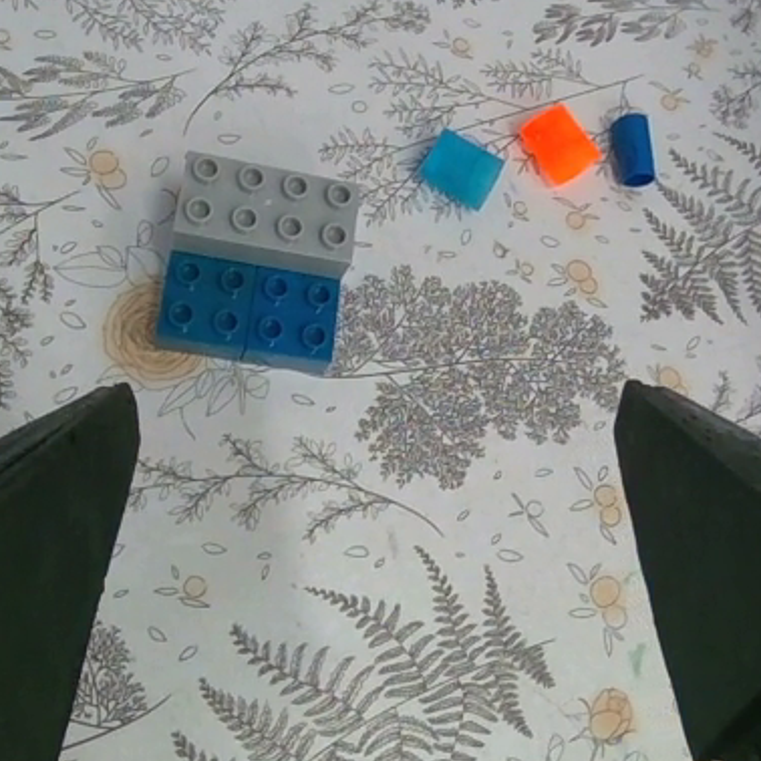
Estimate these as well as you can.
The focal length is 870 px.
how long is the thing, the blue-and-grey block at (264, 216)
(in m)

Around 0.061 m.

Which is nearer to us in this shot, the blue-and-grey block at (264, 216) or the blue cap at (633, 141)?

The blue-and-grey block.

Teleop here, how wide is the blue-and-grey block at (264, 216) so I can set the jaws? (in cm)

Around 3.5 cm.

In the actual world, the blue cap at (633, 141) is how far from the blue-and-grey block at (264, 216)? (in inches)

Around 7.2 in.

